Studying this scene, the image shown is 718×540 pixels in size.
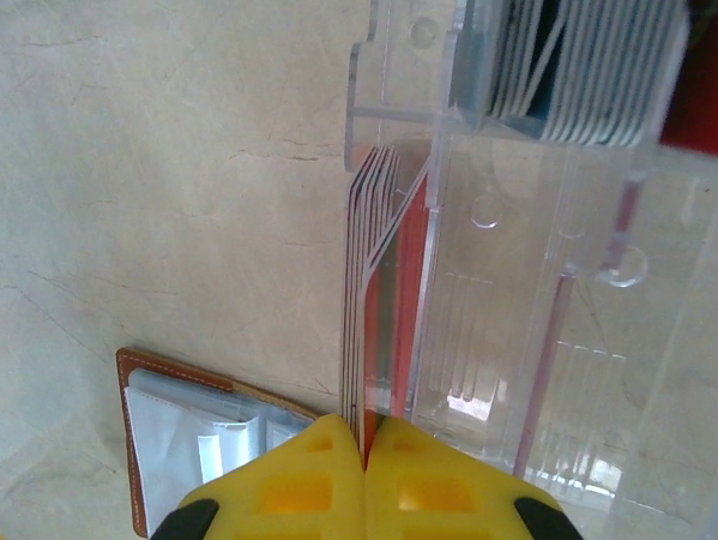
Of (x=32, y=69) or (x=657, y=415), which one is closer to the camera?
(x=657, y=415)

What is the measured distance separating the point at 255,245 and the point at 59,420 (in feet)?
0.570

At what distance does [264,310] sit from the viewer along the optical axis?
165mm

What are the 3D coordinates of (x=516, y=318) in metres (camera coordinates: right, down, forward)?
(0.043, 0.013, 0.130)

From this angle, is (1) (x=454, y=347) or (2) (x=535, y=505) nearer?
(2) (x=535, y=505)

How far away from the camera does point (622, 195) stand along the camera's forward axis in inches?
4.36

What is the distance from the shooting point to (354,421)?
84 mm

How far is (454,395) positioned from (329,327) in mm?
46

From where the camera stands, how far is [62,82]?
169 millimetres

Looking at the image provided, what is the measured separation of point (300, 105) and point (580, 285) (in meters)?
0.091

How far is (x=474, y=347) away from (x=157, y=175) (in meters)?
0.122

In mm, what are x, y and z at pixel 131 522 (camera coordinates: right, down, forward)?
(-121, 134, 248)

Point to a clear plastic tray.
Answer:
(541, 341)

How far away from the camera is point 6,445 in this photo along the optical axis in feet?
0.910

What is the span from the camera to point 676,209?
4.23 inches

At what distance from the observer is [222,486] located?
6.7 cm

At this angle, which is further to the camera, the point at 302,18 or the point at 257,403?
the point at 257,403

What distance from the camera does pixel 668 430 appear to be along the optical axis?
0.404 feet

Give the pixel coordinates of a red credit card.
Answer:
(403, 281)
